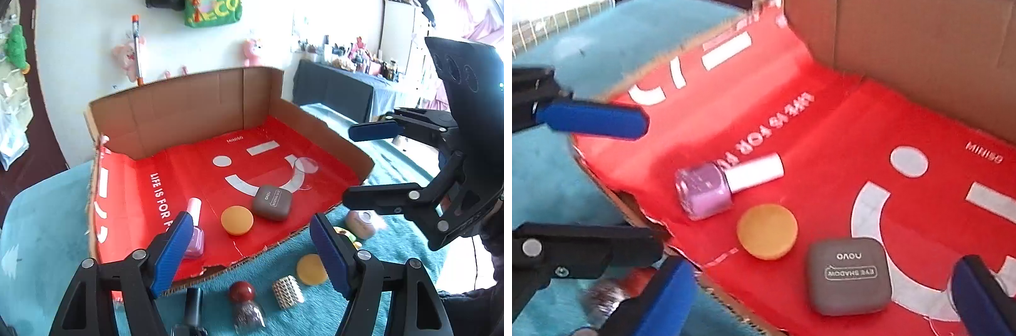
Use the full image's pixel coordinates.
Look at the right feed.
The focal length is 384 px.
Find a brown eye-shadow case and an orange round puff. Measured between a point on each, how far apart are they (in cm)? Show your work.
Brown eye-shadow case: pixel (849, 275), depth ≈ 21.2 cm
Orange round puff: pixel (766, 232), depth ≈ 23.1 cm
Offset across the image ≈ 5.4 cm
Depth offset = 23.1 − 21.2 = 1.9 cm
Total distance = √(offset across the image² + depth offset²) = √(5.4² + 1.9²) = 5.7 cm
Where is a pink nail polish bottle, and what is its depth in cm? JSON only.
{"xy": [721, 187], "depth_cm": 25.3}
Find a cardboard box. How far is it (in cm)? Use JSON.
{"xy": [953, 18], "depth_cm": 29.4}
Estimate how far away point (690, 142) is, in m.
0.305
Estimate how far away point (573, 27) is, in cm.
50.2
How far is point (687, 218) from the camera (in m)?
0.255
